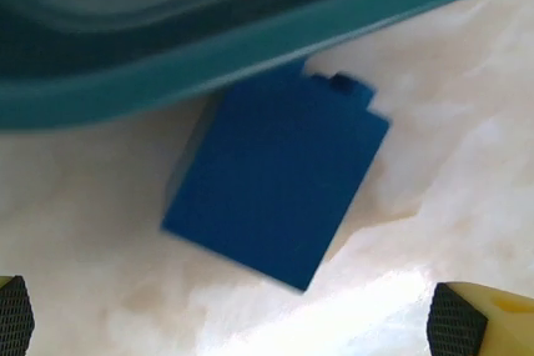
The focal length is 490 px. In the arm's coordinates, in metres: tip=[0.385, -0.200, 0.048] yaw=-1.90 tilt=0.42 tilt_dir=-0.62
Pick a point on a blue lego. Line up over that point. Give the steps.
Blue lego: at (272, 171)
Where the gripper would land: (213, 252)
Offset right in the image ≈ 0.007 m
Offset up in the image ≈ 0.026 m
Image right, in the arm's axes = (cos(yaw), sin(yaw)) = (cos(-1.90), sin(-1.90)) = (-0.323, -0.946)
Image up, in the arm's axes = (-sin(yaw), cos(yaw)) = (0.946, -0.323)
Move = offset right * image right + offset up * image up = 0.007 * (-0.323, -0.946) + 0.026 * (0.946, -0.323) = (0.022, -0.015) m
Target = tip + move = (0.385, -0.200) + (0.022, -0.015) = (0.407, -0.215) m
Distance to move = sqrt(0.022^2 + (-0.015)^2) = 0.027 m
Lined up before the move (within 0.02 m)? 0.027 >= 0.02, so no
